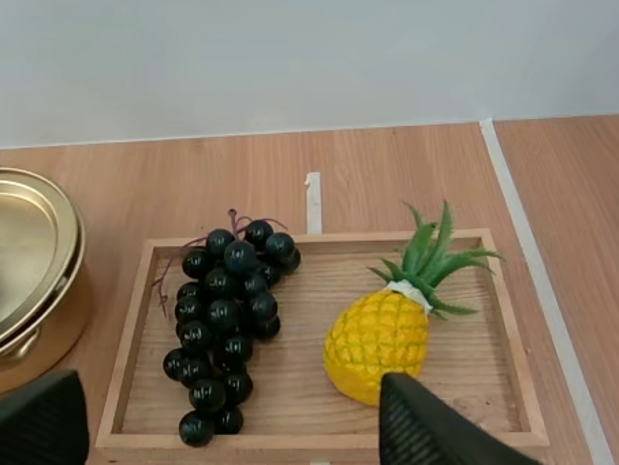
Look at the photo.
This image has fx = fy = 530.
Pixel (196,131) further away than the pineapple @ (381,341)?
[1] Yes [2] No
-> 1
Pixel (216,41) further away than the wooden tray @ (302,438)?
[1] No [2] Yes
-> 2
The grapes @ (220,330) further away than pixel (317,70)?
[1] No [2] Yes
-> 1
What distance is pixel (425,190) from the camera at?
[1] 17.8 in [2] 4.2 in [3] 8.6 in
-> 1
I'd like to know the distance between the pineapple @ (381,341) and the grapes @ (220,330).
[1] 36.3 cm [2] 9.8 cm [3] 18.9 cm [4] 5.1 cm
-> 2
